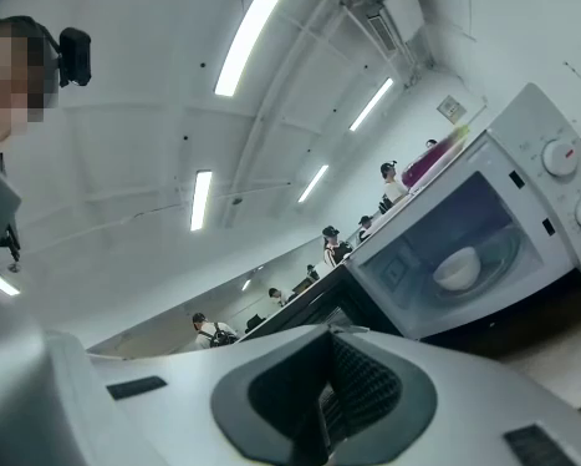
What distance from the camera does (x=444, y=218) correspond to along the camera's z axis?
410 mm

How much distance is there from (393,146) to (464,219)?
4251 mm

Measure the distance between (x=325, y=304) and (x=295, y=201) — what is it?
16.510 feet

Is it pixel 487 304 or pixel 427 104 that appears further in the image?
pixel 427 104

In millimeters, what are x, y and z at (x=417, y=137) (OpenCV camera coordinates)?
(2681, -2131, 3216)

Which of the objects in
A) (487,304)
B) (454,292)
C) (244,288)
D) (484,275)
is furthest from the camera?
(244,288)

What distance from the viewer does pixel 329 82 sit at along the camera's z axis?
2.690 meters

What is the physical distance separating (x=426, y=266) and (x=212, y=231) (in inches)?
180.12

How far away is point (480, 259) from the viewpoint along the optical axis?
26.2 cm

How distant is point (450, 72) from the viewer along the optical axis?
7.305ft

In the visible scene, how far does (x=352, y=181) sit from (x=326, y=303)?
4.797m

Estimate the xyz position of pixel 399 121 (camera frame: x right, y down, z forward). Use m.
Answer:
(2.363, -2.566, 3.375)

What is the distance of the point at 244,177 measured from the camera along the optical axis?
3741 millimetres

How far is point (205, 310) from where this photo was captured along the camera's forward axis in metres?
4.129

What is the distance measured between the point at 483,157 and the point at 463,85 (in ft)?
15.440

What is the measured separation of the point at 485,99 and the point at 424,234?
4287 millimetres

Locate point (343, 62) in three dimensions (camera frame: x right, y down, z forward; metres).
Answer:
(0.748, -2.859, 2.403)

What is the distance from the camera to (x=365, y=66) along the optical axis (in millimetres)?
2577

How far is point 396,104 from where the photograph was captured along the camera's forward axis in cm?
330.0

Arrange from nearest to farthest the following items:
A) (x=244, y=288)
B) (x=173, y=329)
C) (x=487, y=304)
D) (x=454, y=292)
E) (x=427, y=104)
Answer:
(x=487, y=304) < (x=454, y=292) < (x=427, y=104) < (x=173, y=329) < (x=244, y=288)

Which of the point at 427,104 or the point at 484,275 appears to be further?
the point at 427,104

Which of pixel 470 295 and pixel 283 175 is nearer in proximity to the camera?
pixel 470 295

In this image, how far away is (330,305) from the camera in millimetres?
331
